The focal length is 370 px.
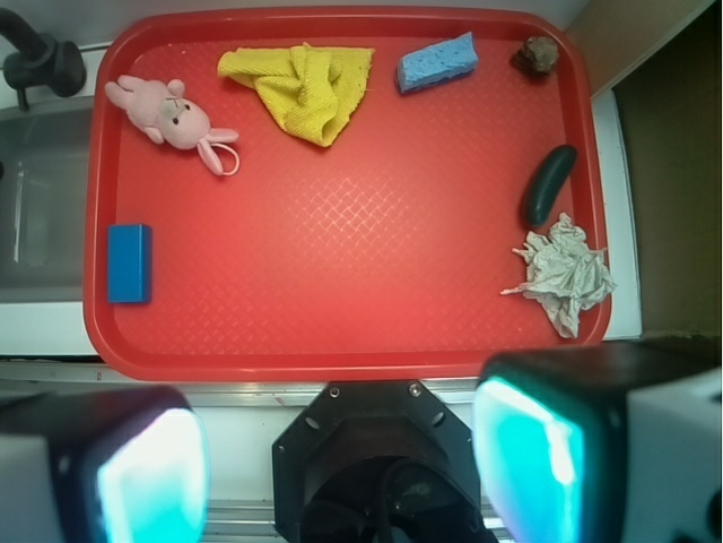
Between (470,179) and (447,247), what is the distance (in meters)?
0.063

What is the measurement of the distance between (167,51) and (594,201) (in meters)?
0.394

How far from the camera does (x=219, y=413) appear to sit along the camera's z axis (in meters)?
0.298

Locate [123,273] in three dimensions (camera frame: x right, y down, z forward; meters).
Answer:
(-0.176, -0.003, 0.292)

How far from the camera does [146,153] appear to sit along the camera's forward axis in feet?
1.015

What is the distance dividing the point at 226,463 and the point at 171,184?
23.3 centimetres

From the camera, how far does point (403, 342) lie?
30.1 cm

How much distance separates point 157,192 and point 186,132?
0.187 ft

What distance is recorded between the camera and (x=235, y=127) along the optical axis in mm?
313

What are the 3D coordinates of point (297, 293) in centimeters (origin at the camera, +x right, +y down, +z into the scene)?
(-3.7, 1.3, 30.2)

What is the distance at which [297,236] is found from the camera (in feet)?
1.004

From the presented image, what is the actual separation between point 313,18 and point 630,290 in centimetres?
36.6

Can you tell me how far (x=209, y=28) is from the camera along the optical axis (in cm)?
30.9

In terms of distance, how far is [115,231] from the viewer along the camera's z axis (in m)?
0.295

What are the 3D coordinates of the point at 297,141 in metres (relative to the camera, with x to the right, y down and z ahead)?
(-0.039, -0.114, 0.313)

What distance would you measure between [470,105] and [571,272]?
165 mm

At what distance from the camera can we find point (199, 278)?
30.1 centimetres

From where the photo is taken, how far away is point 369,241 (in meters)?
0.307
